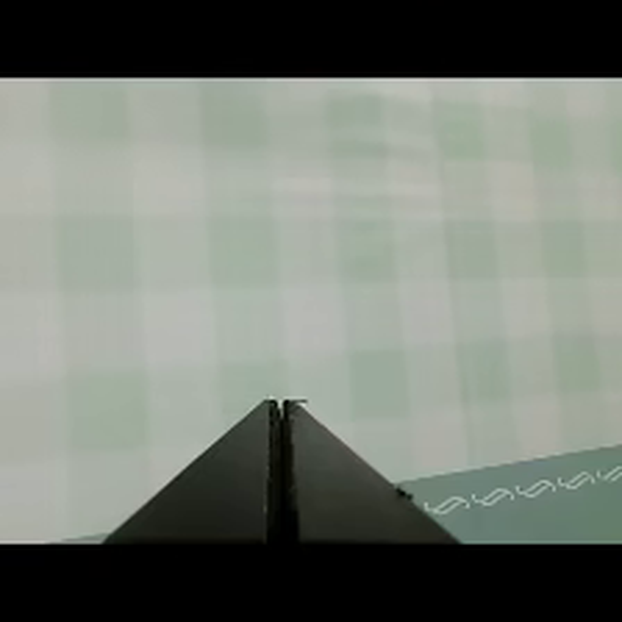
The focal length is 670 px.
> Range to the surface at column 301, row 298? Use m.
around 0.376 m
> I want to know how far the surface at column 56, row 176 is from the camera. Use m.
around 0.333 m
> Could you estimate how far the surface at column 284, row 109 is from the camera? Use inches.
around 15.2 in
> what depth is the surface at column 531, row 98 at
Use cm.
around 46.0 cm
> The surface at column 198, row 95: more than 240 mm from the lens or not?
yes
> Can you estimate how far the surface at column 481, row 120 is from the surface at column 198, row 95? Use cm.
around 19.2 cm
